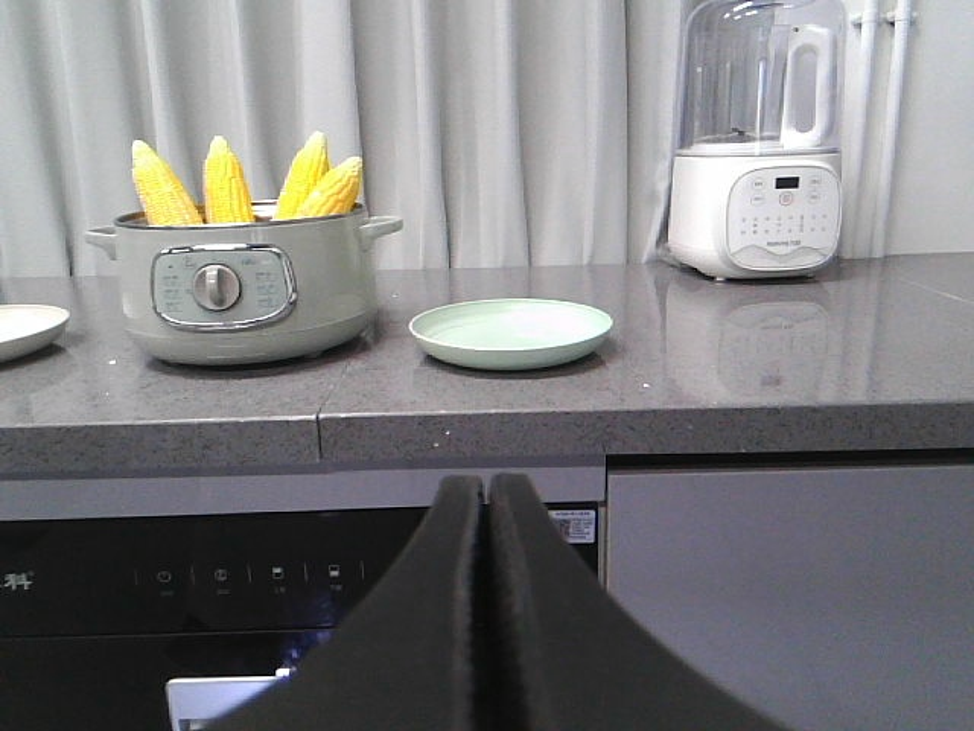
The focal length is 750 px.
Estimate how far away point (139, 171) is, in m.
0.761
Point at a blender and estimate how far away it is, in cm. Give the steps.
Pixel: (755, 201)
Opposite edges: (678, 137), (839, 140)
Size in pixels = √((839 − 678)² + (140 − 137)²) = 161 px
Real size ≈ 22.5 cm
Distance from the camera = focal length × real size ÷ size in pixels = 750 × 22.5 ÷ 161 = 104.8 cm
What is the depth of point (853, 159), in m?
1.150
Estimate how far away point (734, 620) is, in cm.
64.8
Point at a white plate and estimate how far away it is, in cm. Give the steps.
Pixel: (484, 334)
Opposite edges: (413, 334), (606, 334)
Size in pixels = 606 − 413 = 193 px
Real size ≈ 18.9 cm
Distance from the camera = focal length × real size ÷ size in pixels = 750 × 18.9 ÷ 193 = 73.4 cm
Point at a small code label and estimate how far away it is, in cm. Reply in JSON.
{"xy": [576, 524], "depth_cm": 62.7}
